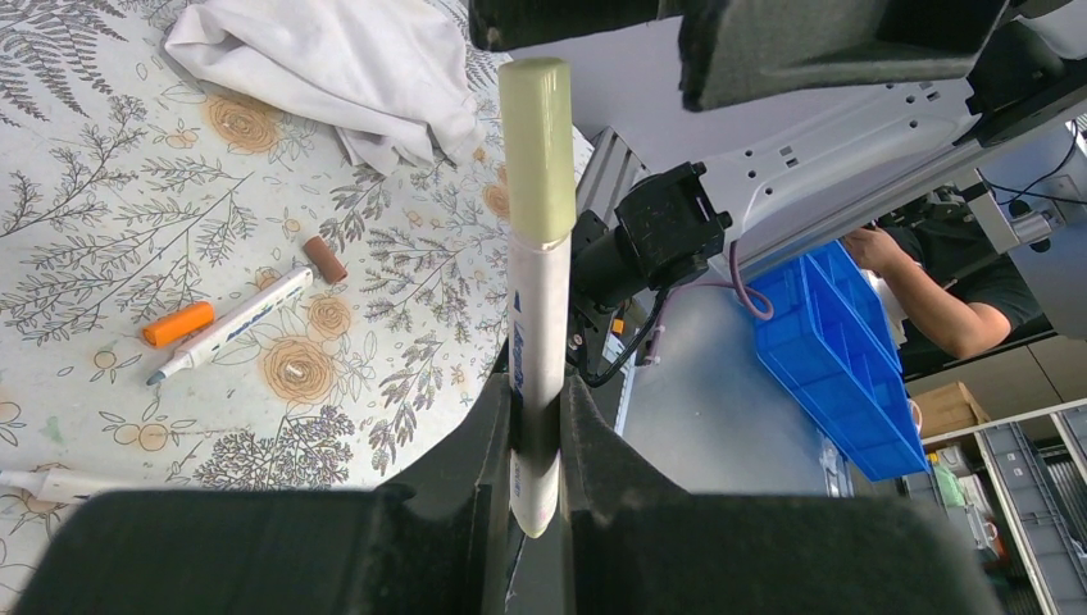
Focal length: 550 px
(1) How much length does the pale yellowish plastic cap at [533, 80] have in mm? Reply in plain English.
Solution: It's about 31 mm long.
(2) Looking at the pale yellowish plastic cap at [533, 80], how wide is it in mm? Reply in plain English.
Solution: Around 11 mm across.
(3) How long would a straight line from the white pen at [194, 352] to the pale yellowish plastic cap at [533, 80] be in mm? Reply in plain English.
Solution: Around 255 mm.
